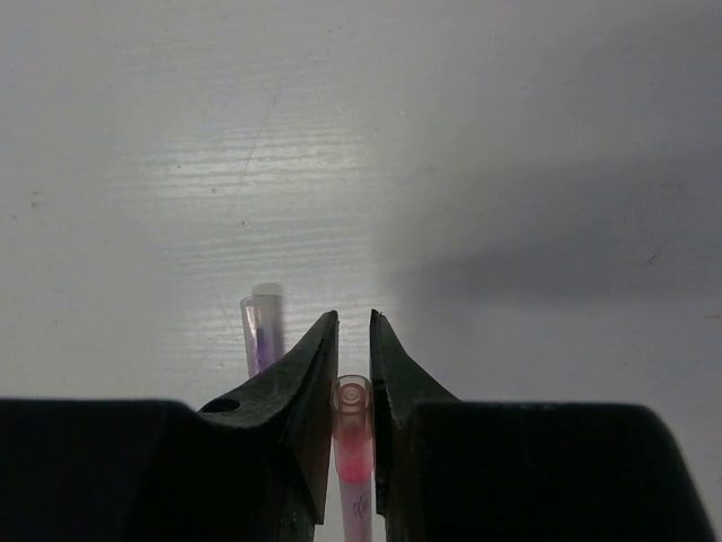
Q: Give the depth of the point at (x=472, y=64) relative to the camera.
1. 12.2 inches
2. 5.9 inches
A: 2. 5.9 inches
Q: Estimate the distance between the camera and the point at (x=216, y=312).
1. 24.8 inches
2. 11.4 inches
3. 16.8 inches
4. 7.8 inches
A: 4. 7.8 inches
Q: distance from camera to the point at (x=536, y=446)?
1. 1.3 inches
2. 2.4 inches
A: 1. 1.3 inches
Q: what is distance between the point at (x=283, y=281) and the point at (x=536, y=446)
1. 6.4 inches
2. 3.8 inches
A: 1. 6.4 inches
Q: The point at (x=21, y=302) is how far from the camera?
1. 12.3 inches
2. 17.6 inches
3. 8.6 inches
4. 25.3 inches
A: 3. 8.6 inches
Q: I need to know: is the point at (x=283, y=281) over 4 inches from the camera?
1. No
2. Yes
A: 2. Yes
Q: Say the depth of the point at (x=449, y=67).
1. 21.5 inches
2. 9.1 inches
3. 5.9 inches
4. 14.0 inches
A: 3. 5.9 inches
